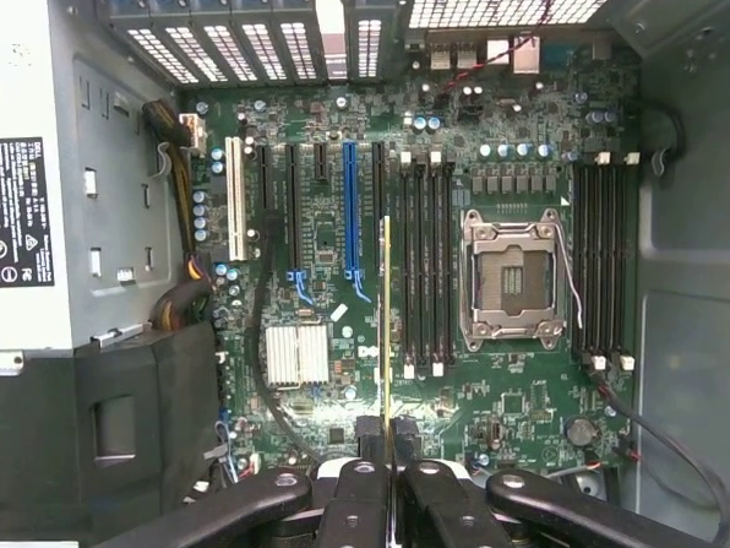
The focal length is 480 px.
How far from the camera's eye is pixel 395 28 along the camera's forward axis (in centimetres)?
26.6

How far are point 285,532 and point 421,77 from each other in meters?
0.320

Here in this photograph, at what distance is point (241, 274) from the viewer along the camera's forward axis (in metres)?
0.352

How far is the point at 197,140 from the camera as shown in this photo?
329 millimetres

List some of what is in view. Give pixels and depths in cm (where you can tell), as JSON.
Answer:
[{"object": "empty processor socket", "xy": [516, 281], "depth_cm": 35.2}, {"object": "stick", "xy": [388, 330]}]

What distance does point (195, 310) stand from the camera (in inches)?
12.79

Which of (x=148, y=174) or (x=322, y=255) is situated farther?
(x=322, y=255)

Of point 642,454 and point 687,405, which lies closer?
point 687,405

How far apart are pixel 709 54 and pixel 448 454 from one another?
1.001 feet

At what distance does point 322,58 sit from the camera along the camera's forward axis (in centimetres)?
30.2

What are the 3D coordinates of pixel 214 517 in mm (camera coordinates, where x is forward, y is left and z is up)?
(86, 27, -45)

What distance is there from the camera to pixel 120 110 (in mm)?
263

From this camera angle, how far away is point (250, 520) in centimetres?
8.8

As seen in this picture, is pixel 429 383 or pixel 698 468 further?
pixel 429 383

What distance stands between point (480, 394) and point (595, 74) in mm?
245

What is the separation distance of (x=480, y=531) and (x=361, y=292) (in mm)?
274

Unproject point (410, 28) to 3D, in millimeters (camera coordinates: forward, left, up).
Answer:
(308, -29, 155)

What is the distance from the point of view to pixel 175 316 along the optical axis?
287mm
